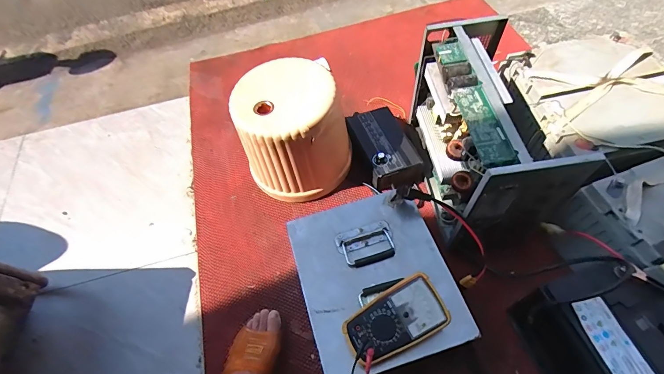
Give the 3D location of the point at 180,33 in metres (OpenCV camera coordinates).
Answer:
(-0.620, -0.628, 1.413)

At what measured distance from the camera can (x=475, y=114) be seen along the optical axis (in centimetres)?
62.8

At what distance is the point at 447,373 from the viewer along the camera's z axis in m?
0.68

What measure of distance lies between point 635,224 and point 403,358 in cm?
46.5

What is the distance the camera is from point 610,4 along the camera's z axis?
1258 millimetres

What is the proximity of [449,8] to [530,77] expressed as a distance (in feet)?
2.23

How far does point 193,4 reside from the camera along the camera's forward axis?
1485 mm

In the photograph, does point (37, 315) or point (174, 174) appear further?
point (174, 174)

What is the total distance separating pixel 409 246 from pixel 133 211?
81.3cm

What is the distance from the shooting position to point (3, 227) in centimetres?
93.4

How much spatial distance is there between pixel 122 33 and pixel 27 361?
4.095ft

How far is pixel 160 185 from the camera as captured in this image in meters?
1.02

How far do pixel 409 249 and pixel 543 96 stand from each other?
0.48 meters

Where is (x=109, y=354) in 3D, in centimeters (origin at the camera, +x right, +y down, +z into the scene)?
(-48.8, 36.7, 74.4)

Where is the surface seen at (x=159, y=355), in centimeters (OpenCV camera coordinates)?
(-37.6, 36.8, 73.9)

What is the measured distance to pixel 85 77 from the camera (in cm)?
130.5

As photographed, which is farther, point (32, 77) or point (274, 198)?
point (32, 77)

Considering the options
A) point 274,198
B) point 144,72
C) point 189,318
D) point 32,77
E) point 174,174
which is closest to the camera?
point 189,318

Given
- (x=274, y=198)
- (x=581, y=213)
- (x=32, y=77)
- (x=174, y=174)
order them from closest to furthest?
(x=581, y=213) < (x=274, y=198) < (x=174, y=174) < (x=32, y=77)

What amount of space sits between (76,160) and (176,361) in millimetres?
711

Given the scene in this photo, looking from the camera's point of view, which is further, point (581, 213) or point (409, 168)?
point (409, 168)

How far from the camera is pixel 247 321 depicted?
2.439 ft

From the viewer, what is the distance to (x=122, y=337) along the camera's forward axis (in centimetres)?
76.5
